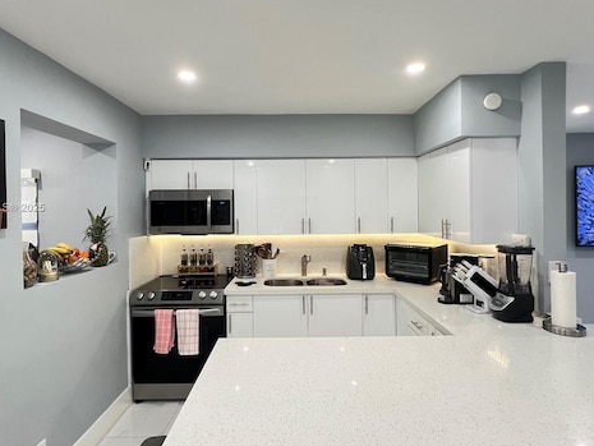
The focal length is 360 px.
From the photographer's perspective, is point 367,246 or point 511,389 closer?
point 511,389

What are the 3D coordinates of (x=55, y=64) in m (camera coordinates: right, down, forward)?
(-1.47, -0.97, 2.10)

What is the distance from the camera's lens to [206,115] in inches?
135

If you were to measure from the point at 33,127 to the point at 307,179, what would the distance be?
2.22 meters

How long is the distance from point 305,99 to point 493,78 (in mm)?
1386

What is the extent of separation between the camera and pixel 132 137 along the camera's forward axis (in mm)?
3200

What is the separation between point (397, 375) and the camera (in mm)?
1444

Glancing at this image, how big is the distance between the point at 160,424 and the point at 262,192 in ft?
7.02

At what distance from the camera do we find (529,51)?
208 centimetres

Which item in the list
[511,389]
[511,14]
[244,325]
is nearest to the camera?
[511,389]

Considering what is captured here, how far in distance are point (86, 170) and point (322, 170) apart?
2.11 metres

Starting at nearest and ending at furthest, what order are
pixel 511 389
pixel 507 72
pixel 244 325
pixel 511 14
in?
1. pixel 511 389
2. pixel 511 14
3. pixel 507 72
4. pixel 244 325

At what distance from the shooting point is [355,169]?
356 cm

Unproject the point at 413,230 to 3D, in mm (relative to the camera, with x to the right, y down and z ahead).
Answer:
(1154, 68, 3586)

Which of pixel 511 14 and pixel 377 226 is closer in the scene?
pixel 511 14

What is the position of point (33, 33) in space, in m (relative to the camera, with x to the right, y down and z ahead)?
(-1.34, -0.96, 1.75)

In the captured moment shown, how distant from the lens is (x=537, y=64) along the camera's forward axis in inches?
89.7

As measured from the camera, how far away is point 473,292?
2404 mm

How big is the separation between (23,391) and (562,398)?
8.07 feet

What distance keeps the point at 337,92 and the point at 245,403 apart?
232cm

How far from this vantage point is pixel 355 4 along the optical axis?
152 centimetres

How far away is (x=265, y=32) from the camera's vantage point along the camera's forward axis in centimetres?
178

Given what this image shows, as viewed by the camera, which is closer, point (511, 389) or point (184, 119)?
point (511, 389)
